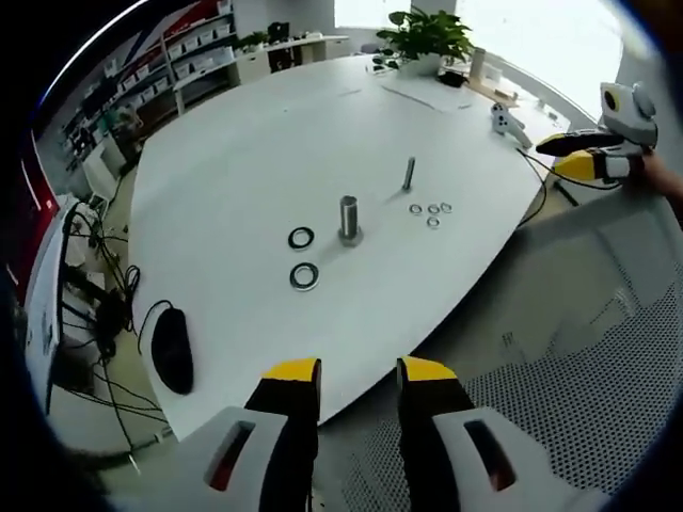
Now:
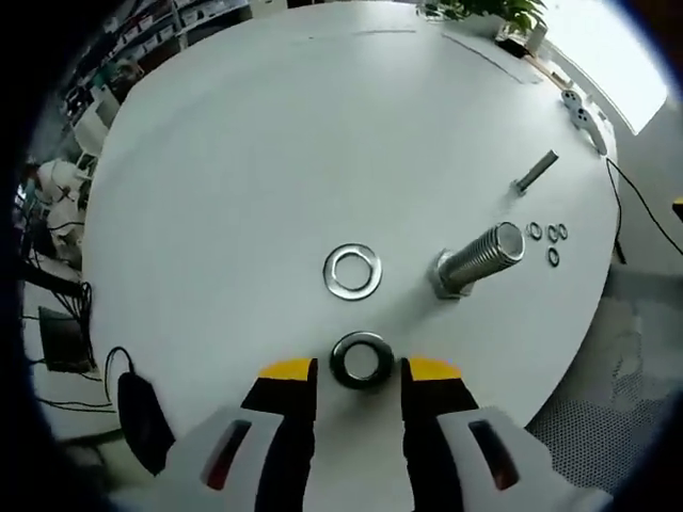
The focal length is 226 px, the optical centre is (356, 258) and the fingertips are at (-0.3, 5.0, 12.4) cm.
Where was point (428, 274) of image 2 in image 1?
[338, 234]
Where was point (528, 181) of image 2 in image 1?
[408, 181]
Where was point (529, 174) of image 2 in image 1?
[405, 176]
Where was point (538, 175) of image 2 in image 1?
[411, 176]
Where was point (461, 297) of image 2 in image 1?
[356, 243]
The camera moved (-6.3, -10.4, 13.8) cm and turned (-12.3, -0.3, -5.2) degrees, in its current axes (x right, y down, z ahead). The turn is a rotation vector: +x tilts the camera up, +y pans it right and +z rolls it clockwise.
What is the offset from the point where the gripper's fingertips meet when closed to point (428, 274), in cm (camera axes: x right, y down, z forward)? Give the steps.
In image 1: (338, 234)
Lens distortion: small
With the camera's turn undone = (338, 234) rotated by (12.3, 0.3, 5.2) degrees = (343, 181)
Disparity in y = 181 - 274 = -93 px
Pixels from centre = 181 - 258 = -77 px
Depth = (focal length * move down - pixels from centre * move ahead) / disparity = (226 * (-10.4) - (-77) * 13.8) / (-93) = (-2350.4 - (-1062.6)) / (-93) = -1287.8 / (-93) = 13.8 cm
Right of the camera: about 4.6 cm
Down from the camera: about 1.0 cm
From the fingertips = (right, down, depth) - fingertips = (4.6, 1.0, 13.8) - (-0.3, 5.0, 12.4) = (4.9, -4.0, 1.4) cm
Would closing now pinch that exact spot? no
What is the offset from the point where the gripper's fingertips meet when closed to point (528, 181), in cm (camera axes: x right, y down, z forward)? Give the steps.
In image 1: (408, 181)
Lens distortion: too large to triangulate
Depth: about 14.9 cm
Right of the camera: about 15.4 cm
Down from the camera: about -6.9 cm
From the fingertips = (right, down, depth) - fingertips = (15.4, -6.9, 14.9) - (-0.3, 5.0, 12.4) = (15.7, -11.9, 2.5) cm
Would closing now pinch that exact spot? no
